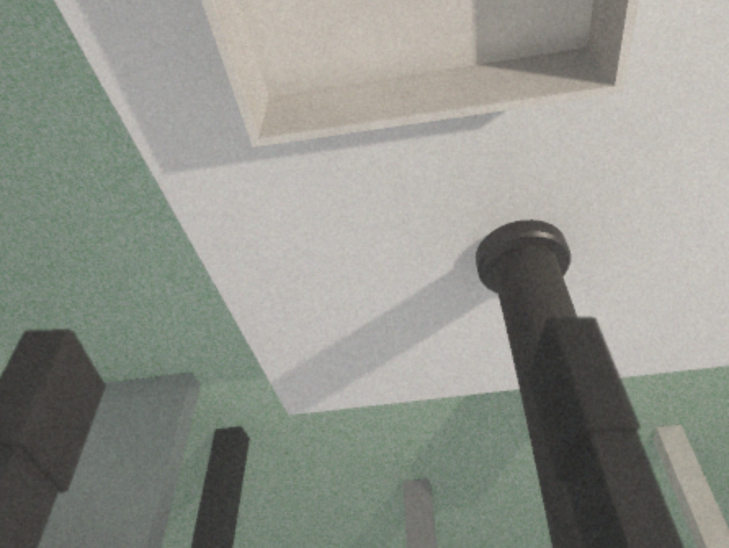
Query: Give me the depth of the surface at (247, 478).
Result: The surface at (247, 478) sits about 2.398 meters away.
Query: Is the surface at (566, 120) more distant from the camera than 0.3 meters? True or false?
Result: true
Query: Is the surface at (103, 416) less than 0.73 meters out from the lens? True or false?
Result: false
Query: Give an estimate of the distance between the surface at (566, 120) and the surface at (384, 203).
Result: Looks like 0.170 meters.
